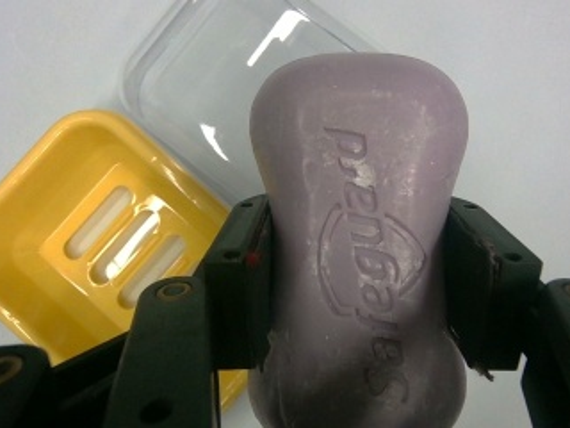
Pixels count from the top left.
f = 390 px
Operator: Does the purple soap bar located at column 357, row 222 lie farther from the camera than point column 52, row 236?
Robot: no
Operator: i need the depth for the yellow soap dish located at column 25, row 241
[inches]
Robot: about 7.3 in
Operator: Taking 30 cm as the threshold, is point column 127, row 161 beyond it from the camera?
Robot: no
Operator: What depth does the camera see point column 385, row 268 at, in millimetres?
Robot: about 72 mm
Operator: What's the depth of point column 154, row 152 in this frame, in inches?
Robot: about 6.5 in
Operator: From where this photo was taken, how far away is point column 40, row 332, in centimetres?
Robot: about 16.6 cm
